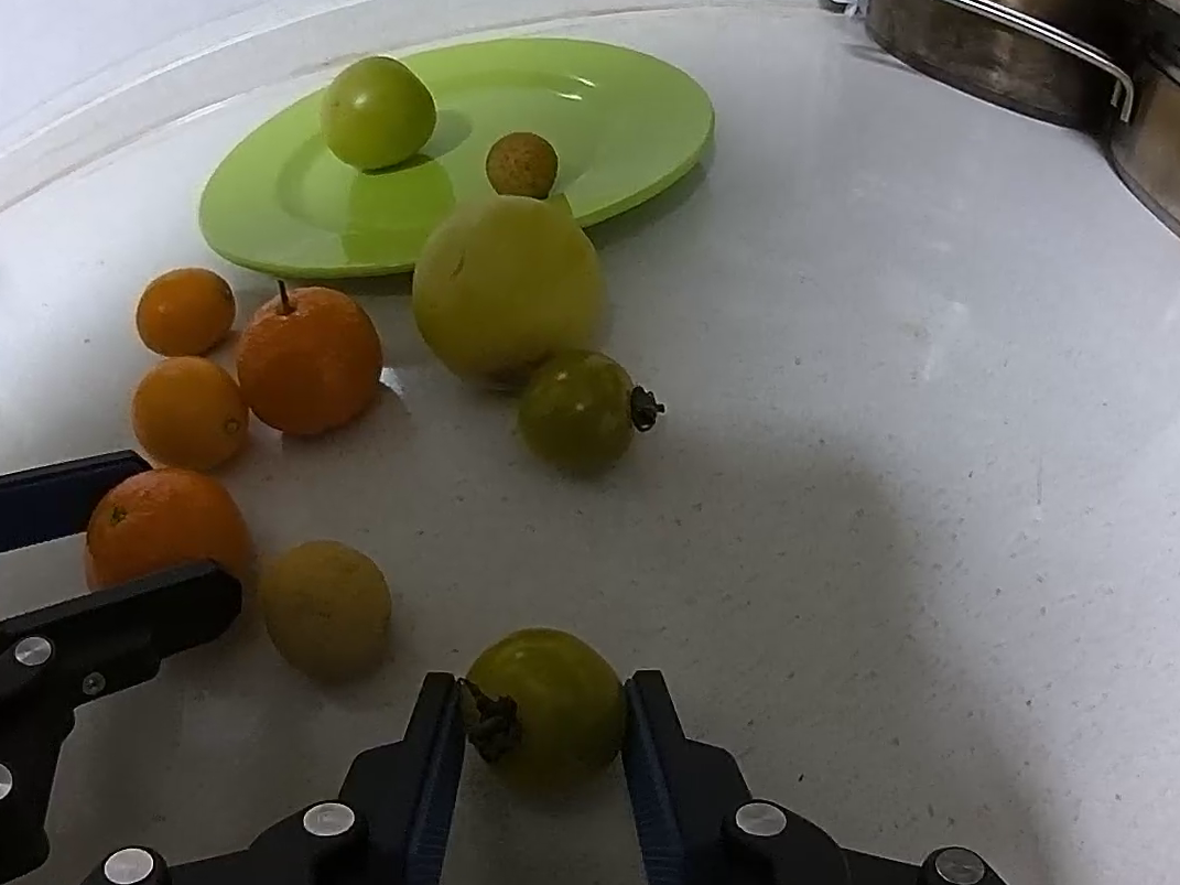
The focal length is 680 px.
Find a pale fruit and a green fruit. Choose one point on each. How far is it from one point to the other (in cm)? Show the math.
Pale fruit: pixel (510, 284), depth ~ 15.0 cm
Green fruit: pixel (376, 115), depth ~ 22.8 cm
Gap in the image plane ~ 11.8 cm
Depth gap = 22.8 - 15.0 = 7.8 cm
Total distance = sqrt(gap in the image plane**2 + depth gap**2) = sqrt(11.8**2 + 7.8**2) = 14.1 cm
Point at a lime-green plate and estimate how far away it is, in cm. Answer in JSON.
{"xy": [627, 125], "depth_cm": 24.7}
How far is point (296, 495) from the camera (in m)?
0.17
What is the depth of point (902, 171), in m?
0.24
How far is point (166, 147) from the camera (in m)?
0.35
